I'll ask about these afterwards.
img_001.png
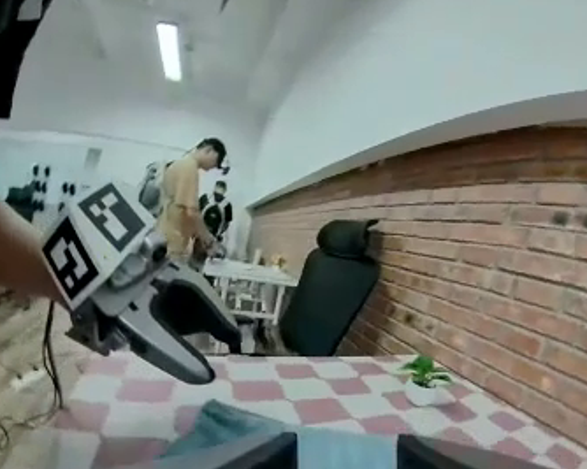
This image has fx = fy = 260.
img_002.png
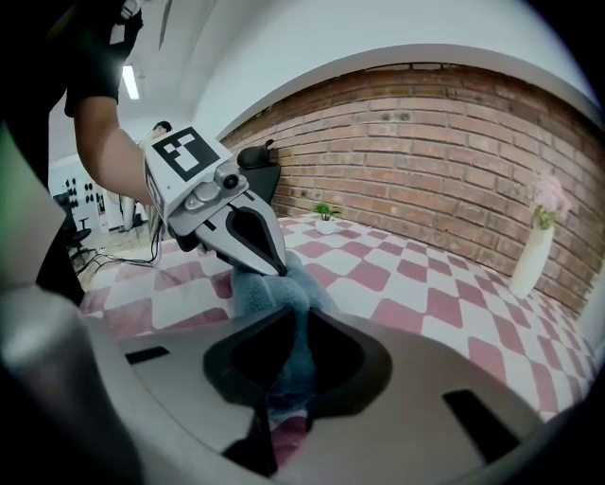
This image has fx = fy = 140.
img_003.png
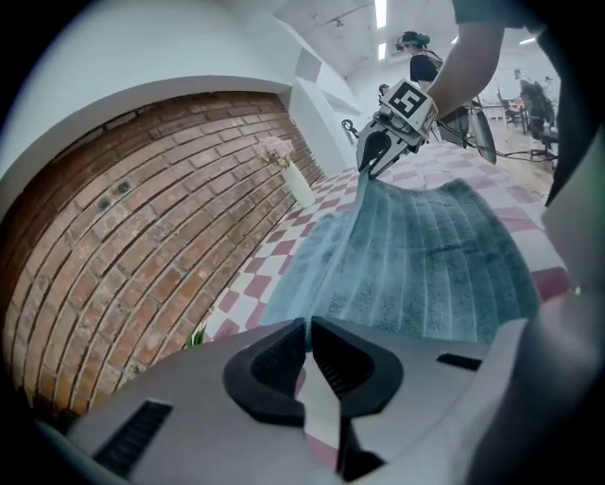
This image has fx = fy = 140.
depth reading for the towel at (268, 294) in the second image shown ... 11.9 cm
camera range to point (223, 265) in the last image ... 44.1 cm
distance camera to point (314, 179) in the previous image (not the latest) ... 70.0 cm
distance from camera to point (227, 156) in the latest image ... 47.8 cm
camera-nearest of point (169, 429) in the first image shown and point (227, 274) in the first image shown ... point (169, 429) in the first image shown
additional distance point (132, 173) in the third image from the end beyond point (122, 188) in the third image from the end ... 374.7 cm
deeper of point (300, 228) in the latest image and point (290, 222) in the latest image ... point (290, 222) in the latest image
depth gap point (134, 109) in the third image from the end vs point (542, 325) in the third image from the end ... 358.1 cm
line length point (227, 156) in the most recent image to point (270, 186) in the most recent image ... 22.9 cm
